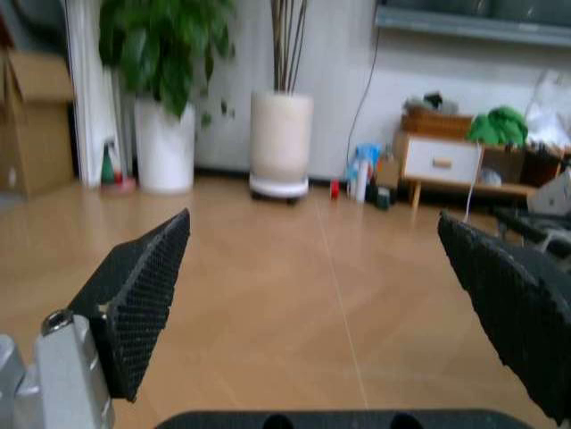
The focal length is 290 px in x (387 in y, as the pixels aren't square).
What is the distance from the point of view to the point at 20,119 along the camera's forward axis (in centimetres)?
147.3

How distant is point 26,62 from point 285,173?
1.420 metres

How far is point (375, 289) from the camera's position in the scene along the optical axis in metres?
1.095

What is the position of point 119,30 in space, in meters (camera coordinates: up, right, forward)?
(0.765, -0.894, 1.570)

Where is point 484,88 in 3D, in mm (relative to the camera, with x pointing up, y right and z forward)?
(707, 1481, 2106)

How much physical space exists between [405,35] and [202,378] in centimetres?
214.8

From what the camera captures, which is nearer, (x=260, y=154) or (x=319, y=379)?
(x=319, y=379)

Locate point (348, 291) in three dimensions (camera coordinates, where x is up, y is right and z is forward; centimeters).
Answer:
(-20.3, 23.9, 106.2)

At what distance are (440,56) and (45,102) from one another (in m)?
2.545

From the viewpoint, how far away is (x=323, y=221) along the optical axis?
65.38 inches

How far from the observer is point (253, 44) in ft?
6.940

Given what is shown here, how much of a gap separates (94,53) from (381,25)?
179.9 cm

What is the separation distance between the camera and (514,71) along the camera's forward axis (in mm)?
2065

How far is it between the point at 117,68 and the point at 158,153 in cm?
44.6

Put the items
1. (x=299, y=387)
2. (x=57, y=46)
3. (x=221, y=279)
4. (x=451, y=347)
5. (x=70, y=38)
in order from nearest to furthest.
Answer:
(x=299, y=387) < (x=451, y=347) < (x=221, y=279) < (x=70, y=38) < (x=57, y=46)

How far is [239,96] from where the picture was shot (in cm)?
219.8

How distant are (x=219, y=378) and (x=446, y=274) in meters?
1.026

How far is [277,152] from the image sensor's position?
1730 millimetres

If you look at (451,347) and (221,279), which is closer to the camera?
(451,347)

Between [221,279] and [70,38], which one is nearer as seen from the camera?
[221,279]

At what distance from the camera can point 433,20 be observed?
191.0 centimetres

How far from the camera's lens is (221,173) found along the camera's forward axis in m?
2.324

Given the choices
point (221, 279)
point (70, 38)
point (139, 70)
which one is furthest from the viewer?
point (70, 38)
